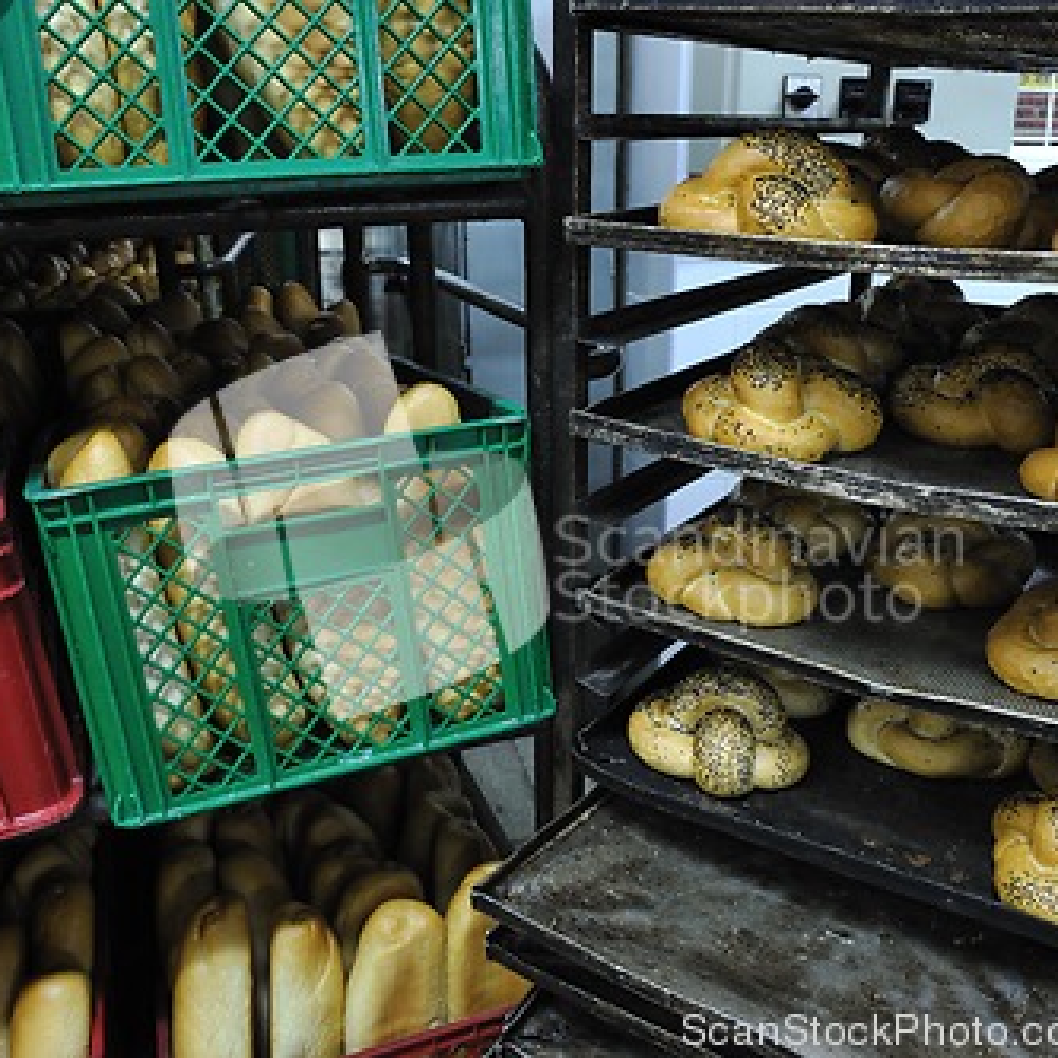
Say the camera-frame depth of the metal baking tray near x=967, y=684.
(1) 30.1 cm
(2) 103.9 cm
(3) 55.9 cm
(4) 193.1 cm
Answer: 2
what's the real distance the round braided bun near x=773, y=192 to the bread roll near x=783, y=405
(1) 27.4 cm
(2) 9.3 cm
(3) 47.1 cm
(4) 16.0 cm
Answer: 4
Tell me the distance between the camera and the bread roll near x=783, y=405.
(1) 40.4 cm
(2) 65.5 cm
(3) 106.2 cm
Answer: 3
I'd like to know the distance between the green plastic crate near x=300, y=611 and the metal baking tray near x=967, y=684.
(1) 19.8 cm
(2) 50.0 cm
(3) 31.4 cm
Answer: 2
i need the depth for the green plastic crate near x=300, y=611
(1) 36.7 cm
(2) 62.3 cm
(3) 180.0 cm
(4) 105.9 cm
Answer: 4
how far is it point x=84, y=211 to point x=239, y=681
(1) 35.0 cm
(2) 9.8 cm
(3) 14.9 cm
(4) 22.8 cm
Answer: 1
